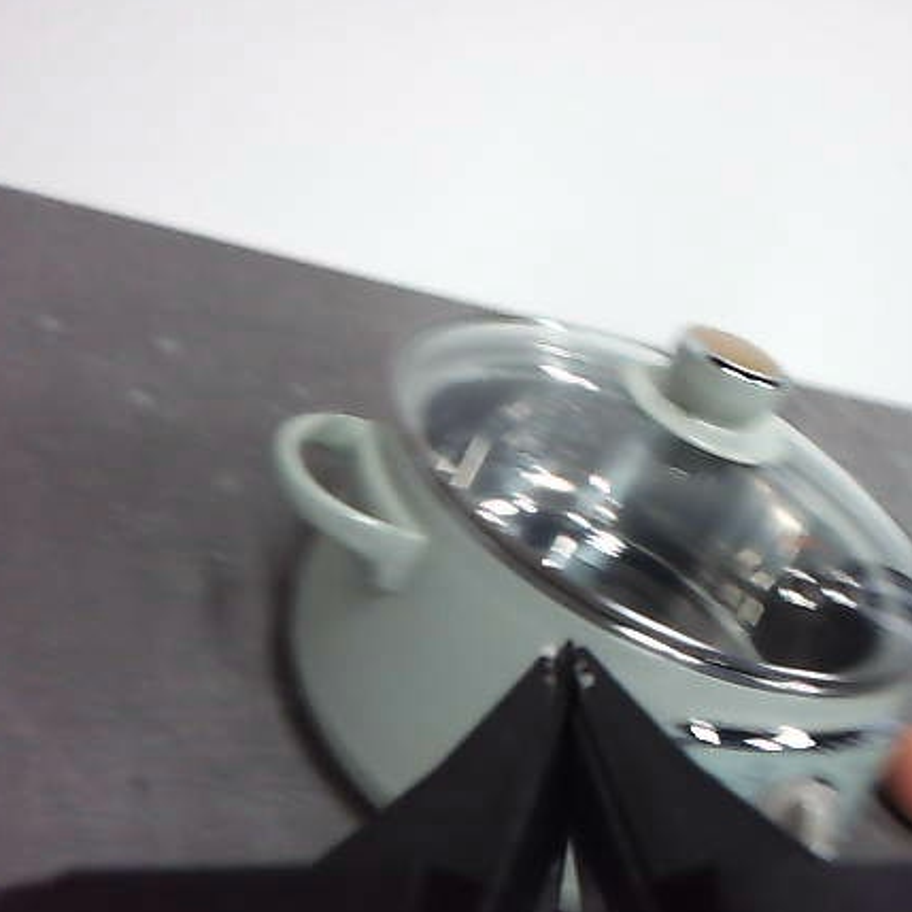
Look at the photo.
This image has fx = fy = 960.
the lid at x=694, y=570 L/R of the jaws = right
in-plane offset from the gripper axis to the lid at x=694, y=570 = 6.4 centimeters to the right, 13.6 centimeters down
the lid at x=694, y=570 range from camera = 48.0 centimeters
